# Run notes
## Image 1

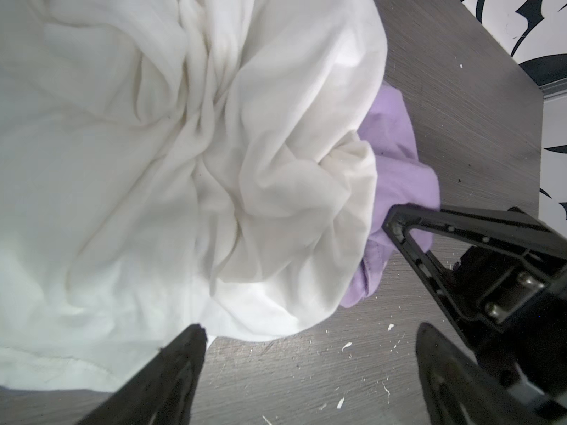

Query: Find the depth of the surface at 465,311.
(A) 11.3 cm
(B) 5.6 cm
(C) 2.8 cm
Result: A
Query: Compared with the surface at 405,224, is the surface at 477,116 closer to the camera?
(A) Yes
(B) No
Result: B
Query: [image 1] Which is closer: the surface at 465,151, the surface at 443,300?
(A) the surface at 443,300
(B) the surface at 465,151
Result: A
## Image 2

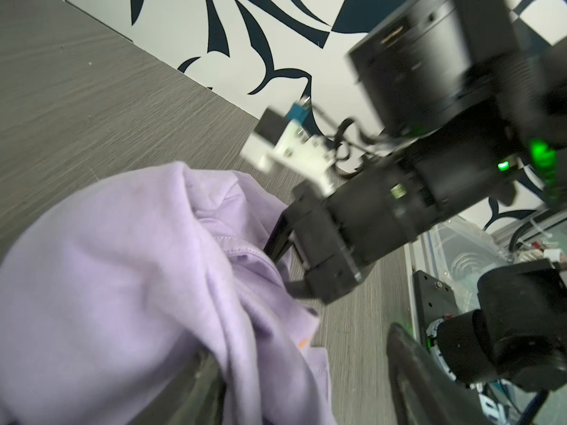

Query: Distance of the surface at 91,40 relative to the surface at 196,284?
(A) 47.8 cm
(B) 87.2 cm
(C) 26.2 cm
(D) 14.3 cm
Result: A
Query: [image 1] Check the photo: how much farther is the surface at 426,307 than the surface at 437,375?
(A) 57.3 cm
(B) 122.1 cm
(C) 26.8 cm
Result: C
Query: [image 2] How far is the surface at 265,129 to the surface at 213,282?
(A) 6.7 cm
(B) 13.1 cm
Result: B
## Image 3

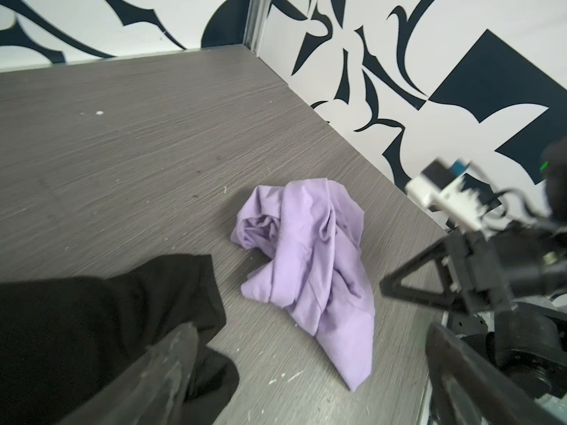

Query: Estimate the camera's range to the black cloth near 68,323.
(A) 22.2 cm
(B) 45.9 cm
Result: A
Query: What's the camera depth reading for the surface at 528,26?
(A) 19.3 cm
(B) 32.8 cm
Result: B
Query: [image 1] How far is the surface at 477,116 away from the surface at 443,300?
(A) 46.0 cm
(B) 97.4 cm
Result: A
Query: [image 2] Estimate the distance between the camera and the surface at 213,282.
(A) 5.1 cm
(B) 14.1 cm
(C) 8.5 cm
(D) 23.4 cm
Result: C
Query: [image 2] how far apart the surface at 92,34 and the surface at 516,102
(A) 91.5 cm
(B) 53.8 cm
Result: B
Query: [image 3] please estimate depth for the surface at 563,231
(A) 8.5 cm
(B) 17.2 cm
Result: B
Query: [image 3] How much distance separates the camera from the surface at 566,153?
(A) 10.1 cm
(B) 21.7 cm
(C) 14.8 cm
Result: C
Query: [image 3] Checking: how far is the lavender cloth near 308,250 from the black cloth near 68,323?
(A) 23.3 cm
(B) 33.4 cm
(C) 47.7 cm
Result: A
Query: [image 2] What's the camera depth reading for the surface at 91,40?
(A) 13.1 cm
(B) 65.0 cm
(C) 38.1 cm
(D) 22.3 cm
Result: C
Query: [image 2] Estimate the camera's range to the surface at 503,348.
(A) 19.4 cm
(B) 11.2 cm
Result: A
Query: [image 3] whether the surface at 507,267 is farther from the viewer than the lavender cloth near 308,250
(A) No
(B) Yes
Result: A
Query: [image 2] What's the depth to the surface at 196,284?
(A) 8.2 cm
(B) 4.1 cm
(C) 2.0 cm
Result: A
